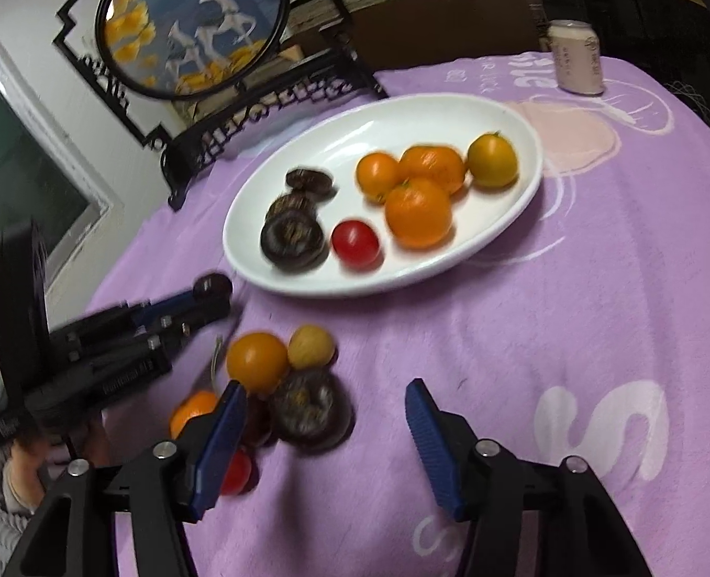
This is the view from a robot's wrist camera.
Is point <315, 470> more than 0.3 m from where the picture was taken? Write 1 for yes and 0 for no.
0
